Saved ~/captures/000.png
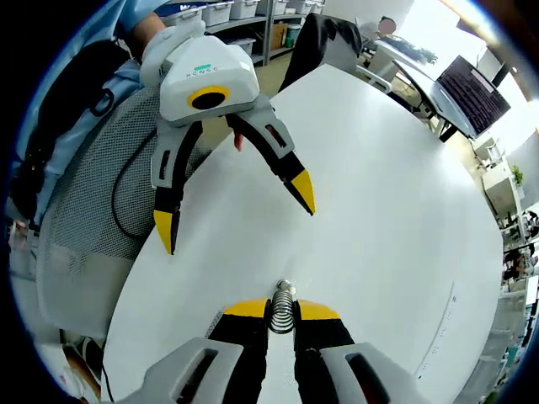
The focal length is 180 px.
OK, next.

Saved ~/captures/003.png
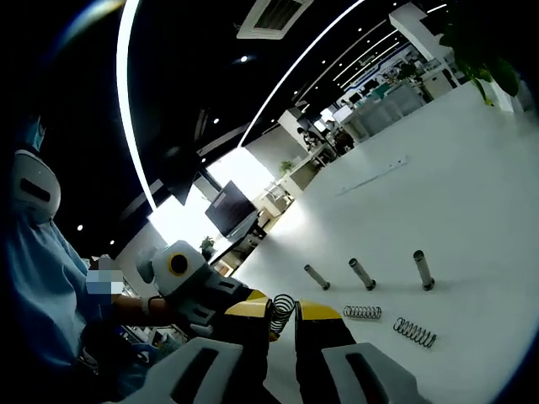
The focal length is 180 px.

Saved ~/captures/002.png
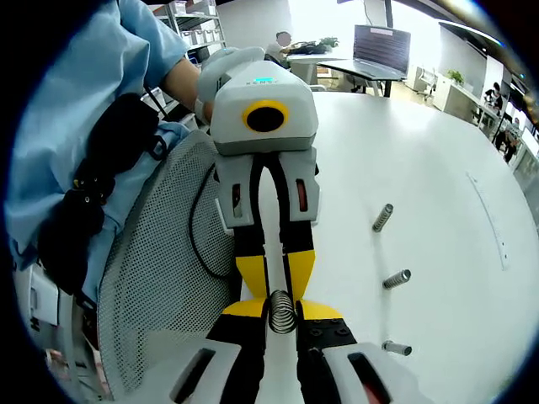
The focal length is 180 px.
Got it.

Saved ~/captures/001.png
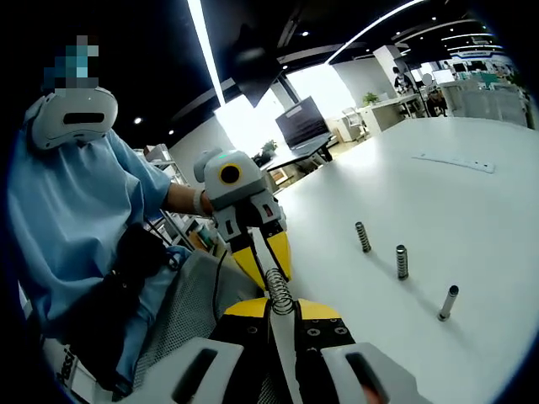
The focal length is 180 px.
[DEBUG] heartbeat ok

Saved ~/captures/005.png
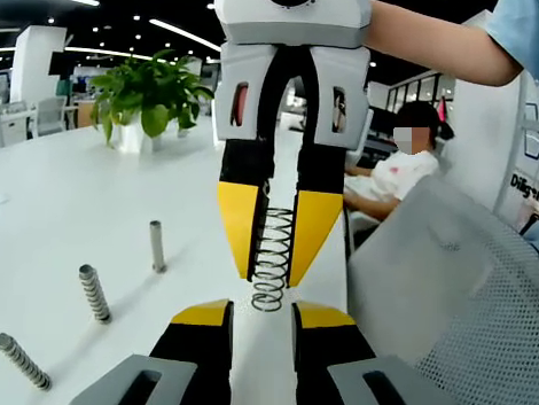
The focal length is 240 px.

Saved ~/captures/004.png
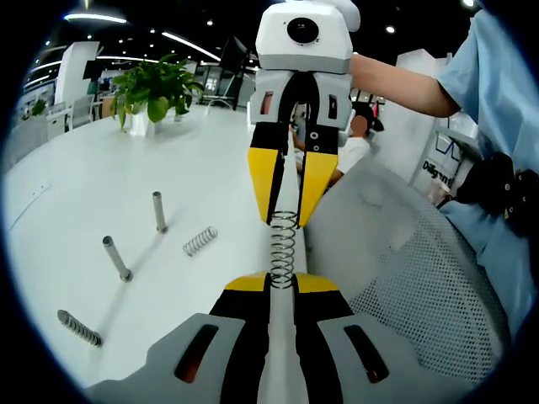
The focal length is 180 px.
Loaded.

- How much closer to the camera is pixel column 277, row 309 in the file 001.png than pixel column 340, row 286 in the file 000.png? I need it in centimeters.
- 11.4cm
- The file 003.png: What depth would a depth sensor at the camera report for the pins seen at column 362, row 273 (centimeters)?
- 20.6cm
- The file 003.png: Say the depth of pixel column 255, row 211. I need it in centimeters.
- 99.9cm
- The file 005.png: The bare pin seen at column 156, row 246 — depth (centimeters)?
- 22.0cm
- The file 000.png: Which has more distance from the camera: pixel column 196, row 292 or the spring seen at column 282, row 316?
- pixel column 196, row 292
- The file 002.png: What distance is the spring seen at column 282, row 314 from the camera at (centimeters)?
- 9.8cm
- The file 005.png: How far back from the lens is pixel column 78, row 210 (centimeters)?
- 29.3cm
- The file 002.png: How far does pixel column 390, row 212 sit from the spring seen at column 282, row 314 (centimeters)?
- 19.0cm
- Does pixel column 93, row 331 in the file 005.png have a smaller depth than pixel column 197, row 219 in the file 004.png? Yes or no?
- yes
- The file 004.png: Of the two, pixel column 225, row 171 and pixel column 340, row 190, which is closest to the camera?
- pixel column 340, row 190
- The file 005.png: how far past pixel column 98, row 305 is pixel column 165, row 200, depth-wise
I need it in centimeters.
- 24.2cm
